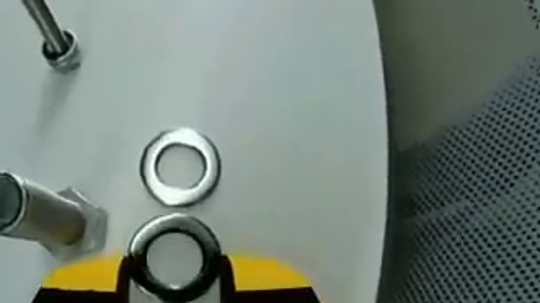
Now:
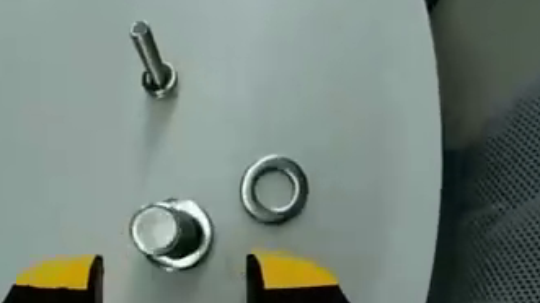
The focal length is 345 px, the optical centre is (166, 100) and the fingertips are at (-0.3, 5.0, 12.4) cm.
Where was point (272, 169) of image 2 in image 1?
[179, 145]
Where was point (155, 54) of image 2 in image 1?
[49, 16]
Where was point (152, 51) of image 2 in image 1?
[43, 11]
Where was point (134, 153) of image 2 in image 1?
[30, 128]
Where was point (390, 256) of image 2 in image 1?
[328, 248]
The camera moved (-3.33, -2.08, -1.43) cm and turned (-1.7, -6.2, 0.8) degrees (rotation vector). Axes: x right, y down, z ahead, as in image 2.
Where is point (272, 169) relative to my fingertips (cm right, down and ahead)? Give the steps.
In image 1: (179, 145)
Lens distortion: too large to triangulate
Estimated depth ~ 17.8 cm
Right of the camera ~ 5.7 cm
Down from the camera ~ 3.7 cm
From the fingertips = (right, down, depth) - fingertips = (5.7, 3.7, 17.8) - (-0.3, 5.0, 12.4) = (6.0, -1.3, 5.4) cm
Would closing now pinch that exact spot? no
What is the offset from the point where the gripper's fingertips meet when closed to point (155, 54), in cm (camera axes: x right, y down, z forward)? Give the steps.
In image 1: (49, 16)
Lens distortion: too large to triangulate
Estimated depth ~ 16.8 cm
Right of the camera = (x - centre x) * depth / focal length = (155 - 166) * 16.8 / 345 = -0.5 cm
Down from the camera = (y - centre y) * depth / focal length = (54 - 100) * 16.8 / 345 = -2.2 cm
From the fingertips = (right, down, depth) - fingertips = (-0.5, -2.2, 16.8) - (-0.3, 5.0, 12.4) = (-0.2, -7.2, 4.4) cm
Would closing now pinch that exact spot? no
